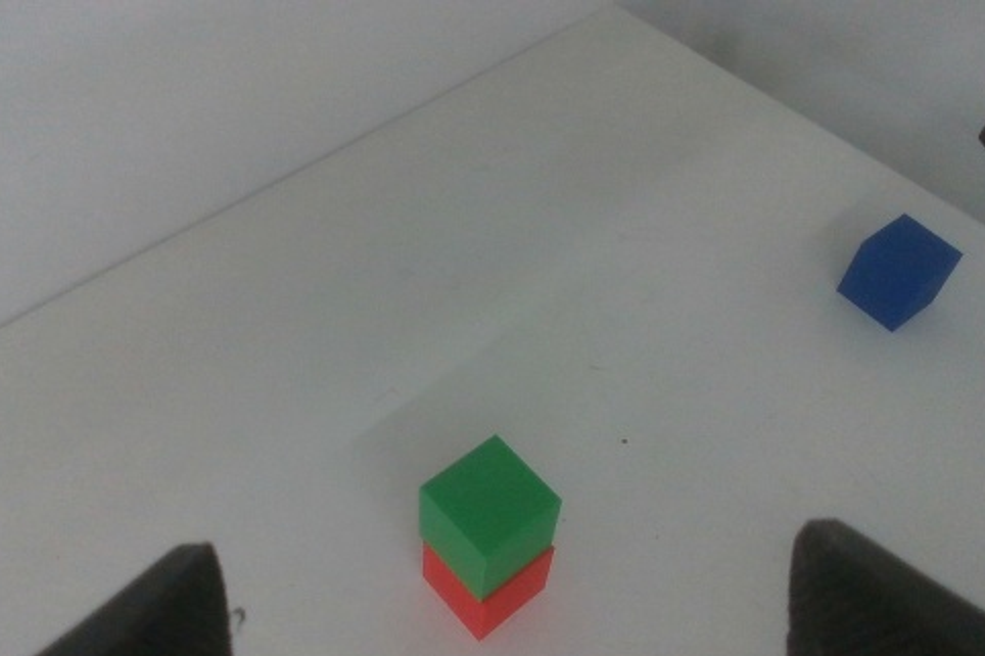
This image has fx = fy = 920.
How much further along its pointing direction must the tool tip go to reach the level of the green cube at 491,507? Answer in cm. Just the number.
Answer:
27.9
